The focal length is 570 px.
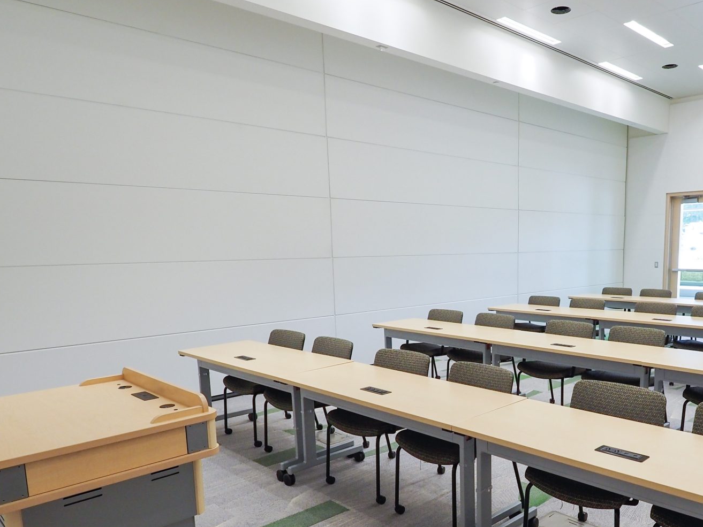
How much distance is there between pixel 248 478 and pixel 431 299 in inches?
160

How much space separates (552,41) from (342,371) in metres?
5.82

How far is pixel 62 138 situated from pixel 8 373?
6.13 ft

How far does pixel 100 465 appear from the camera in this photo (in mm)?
2154

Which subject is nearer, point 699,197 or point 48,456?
point 48,456

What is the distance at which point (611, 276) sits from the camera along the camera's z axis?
1009 cm

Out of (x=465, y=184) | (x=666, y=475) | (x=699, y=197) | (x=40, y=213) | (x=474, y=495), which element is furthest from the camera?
(x=699, y=197)

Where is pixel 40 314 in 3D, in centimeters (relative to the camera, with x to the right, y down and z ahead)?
(-234, 45, 502)

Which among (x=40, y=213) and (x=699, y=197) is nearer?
(x=40, y=213)

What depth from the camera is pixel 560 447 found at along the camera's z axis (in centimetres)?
214

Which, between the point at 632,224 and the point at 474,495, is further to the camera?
the point at 632,224

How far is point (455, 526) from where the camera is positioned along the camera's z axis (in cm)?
282

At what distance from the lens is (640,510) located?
116 inches

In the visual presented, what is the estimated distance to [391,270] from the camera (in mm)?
7035

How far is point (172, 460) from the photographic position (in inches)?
90.1

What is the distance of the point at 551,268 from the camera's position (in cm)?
892

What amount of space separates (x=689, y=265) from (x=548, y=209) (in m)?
3.22

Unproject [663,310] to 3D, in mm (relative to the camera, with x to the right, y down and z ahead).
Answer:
(3987, 585, 6585)

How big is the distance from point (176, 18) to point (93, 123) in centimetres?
122

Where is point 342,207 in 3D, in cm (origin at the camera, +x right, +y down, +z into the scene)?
(-2, -59, 663)

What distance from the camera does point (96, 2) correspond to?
17.5ft

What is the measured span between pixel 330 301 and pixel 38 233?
2.71 meters

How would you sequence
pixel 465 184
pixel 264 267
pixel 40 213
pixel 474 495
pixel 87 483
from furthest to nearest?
pixel 465 184, pixel 264 267, pixel 40 213, pixel 474 495, pixel 87 483
